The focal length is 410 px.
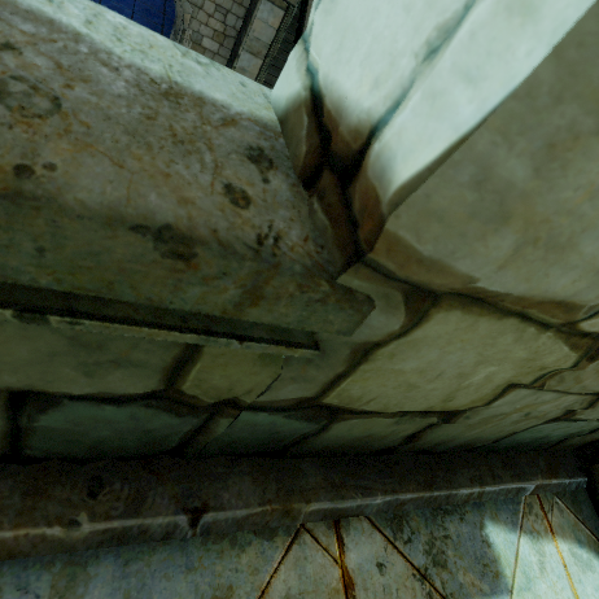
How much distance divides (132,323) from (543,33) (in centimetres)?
51

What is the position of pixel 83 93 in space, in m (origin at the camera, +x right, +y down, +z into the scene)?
(-0.27, -0.26, 0.57)

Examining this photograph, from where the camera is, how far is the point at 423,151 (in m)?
0.43

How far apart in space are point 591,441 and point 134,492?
1.95 metres

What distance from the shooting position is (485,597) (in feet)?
4.22

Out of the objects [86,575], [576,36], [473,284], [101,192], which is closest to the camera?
[576,36]

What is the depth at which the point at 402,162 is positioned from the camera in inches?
17.8

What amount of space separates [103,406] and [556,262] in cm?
72

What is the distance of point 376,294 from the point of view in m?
0.57

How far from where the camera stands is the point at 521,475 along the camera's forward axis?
1.62 meters

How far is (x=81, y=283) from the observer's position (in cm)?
44

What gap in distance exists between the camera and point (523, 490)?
5.28ft

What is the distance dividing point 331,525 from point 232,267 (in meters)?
1.01

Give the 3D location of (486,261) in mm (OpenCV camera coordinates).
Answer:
(229, -46, 486)

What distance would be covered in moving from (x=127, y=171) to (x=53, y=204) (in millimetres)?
106

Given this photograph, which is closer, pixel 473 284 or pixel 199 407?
pixel 473 284

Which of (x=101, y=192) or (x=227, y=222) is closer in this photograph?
(x=101, y=192)

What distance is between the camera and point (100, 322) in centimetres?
51

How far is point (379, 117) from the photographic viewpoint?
1.72ft

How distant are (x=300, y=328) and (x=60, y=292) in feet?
0.91

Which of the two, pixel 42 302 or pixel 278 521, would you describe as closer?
pixel 42 302

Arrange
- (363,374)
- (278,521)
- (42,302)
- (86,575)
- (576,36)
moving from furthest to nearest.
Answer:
(278,521) > (86,575) > (363,374) > (42,302) > (576,36)

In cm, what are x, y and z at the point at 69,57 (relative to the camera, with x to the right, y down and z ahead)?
(-31, -33, 62)
